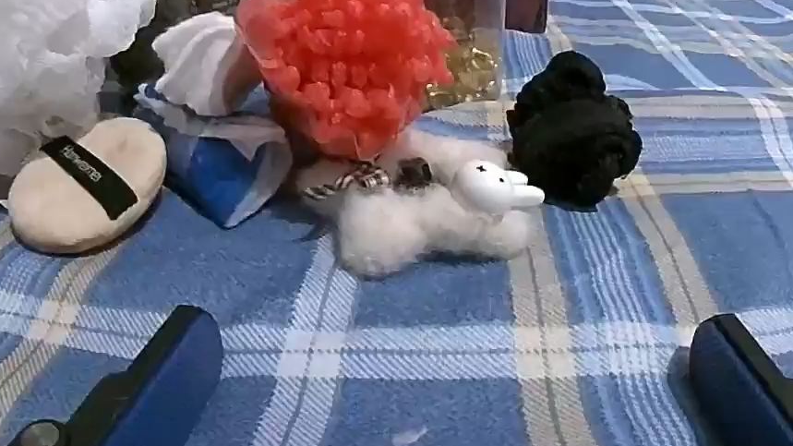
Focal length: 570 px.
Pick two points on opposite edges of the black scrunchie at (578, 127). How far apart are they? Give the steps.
Actual size ~ 3.9 cm
Edge pixels: (524, 85), (618, 179)
Size in pixels = sqrt((618 - 524)**2 + (179 - 85)**2) = 133 px
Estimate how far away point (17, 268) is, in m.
0.116
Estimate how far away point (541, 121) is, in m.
0.159
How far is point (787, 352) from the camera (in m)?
0.105
